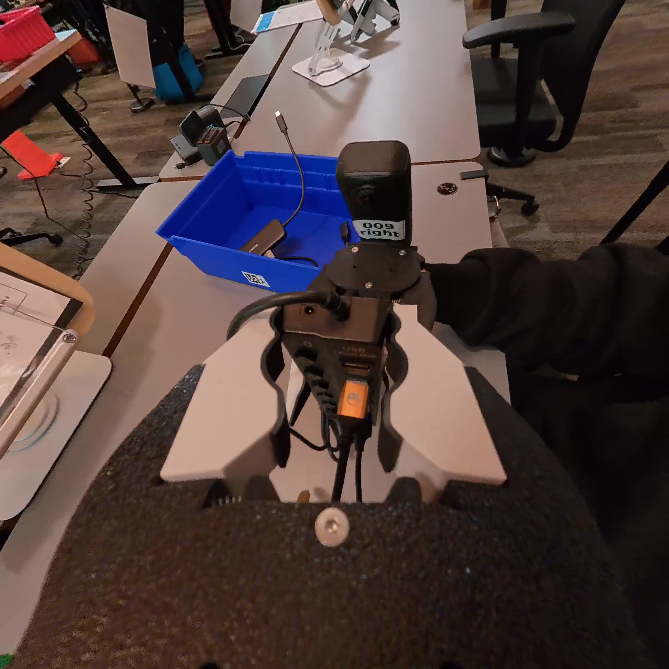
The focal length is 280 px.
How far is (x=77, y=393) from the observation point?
0.425 m

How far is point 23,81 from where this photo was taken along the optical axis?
1.243 meters

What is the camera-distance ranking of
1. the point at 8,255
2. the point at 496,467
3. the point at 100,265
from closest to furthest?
the point at 496,467 → the point at 8,255 → the point at 100,265

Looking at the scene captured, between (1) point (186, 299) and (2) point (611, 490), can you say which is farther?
(1) point (186, 299)

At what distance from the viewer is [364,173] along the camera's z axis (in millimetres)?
166

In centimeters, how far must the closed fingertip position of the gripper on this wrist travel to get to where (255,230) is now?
45.8

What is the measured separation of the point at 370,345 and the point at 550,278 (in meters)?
0.298

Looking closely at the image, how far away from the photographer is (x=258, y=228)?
541mm

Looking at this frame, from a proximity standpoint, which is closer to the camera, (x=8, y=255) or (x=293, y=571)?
(x=293, y=571)

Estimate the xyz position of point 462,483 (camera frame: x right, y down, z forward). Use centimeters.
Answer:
(2.8, 3.2, 6.1)

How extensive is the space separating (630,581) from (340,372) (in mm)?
273

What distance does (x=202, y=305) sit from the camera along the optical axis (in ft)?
1.556

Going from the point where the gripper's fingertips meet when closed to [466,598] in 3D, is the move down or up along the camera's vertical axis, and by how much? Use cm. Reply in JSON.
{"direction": "down", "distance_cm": 5.4}

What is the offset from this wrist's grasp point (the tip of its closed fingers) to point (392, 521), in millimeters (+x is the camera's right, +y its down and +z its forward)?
(10, 48, -102)

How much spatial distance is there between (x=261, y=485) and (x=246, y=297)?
0.438m

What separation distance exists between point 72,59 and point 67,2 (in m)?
0.867

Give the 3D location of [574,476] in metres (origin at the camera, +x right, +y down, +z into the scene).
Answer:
(0.234, 0.139, 0.273)

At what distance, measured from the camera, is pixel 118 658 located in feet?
0.122

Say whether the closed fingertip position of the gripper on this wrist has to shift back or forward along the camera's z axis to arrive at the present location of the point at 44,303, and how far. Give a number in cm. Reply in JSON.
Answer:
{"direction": "forward", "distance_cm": 18.8}

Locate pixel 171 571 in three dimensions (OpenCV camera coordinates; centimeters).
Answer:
(-2.6, 3.8, 4.5)

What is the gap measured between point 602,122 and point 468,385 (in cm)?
248.2

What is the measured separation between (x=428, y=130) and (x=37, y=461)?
89.6 cm

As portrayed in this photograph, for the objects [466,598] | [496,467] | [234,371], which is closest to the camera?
[466,598]

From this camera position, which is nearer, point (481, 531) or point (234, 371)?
point (481, 531)

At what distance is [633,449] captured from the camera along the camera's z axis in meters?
0.242

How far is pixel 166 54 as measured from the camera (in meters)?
2.412

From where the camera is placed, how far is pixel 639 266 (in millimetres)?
289
